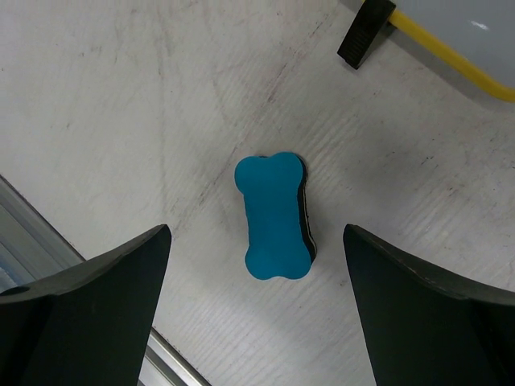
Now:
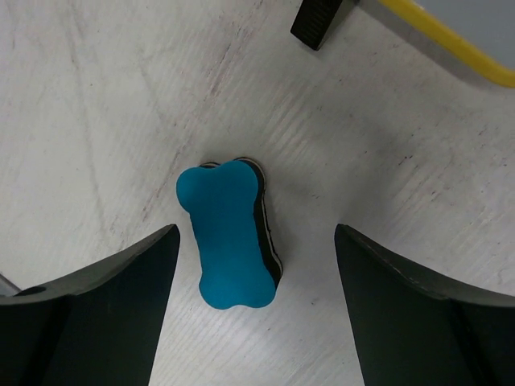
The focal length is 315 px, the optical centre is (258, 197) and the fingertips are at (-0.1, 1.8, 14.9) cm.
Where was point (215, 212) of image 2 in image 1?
[265, 193]
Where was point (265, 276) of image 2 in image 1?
[303, 251]
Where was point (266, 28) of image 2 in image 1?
[316, 52]
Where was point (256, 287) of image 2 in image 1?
[294, 261]
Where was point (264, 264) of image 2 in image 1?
[303, 240]
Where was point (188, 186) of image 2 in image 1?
[245, 172]
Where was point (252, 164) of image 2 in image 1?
[297, 157]
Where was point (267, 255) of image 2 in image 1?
[305, 235]
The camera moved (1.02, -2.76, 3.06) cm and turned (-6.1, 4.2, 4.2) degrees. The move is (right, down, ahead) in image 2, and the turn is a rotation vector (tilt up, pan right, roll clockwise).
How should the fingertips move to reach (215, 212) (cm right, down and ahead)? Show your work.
Match in image 1: (265, 193)
Lens distortion: small
Without the rotation = (265, 193) rotated by (6.1, -4.2, -4.2) degrees = (240, 160)
Disparity in y = 160 - 212 = -52 px
Pixels from centre = 160 - 197 = -37 px
Depth = (focal length * move down - pixels from centre * move ahead) / disparity = (315 * (-2.76) - (-37) * 3.06) / (-52) = (-869.4 - (-113.22)) / (-52) = -756.18 / (-52) = 14.5 cm
Right of the camera = (x - centre x) * depth / focal length = (215 - 258) * 14.5 / 315 = -2.0 cm
Down from the camera = (y - centre y) * depth / focal length = (212 - 197) * 14.5 / 315 = 0.7 cm
Offset = (right, down, depth) - fingertips = (-2.0, 0.7, 14.5) - (-0.1, 1.8, 14.9) = (-1.9, -1.1, -0.4) cm
Is that point where the fingertips would close? maybe
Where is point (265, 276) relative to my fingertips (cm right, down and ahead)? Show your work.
Match in image 1: (303, 251)
Lens distortion: small
Without the rotation = (303, 251) rotated by (6.1, -4.2, -4.2) degrees = (282, 214)
Disparity in y = 214 - 276 = -62 px
Pixels from centre = 214 - 197 = 17 px
Depth = (focal length * move down - pixels from centre * move ahead) / disparity = (315 * (-2.76) - 17 * 3.06) / (-62) = (-869.4 - 52.02) / (-62) = -921.42 / (-62) = 14.9 cm
Right of the camera = (x - centre x) * depth / focal length = (265 - 258) * 14.9 / 315 = 0.3 cm
Down from the camera = (y - centre y) * depth / focal length = (276 - 197) * 14.9 / 315 = 3.7 cm
Offset = (right, down, depth) - fingertips = (0.3, 3.7, 14.9) - (-0.1, 1.8, 14.9) = (0.4, 1.9, 0.0) cm
Is that point where the fingertips would close? maybe
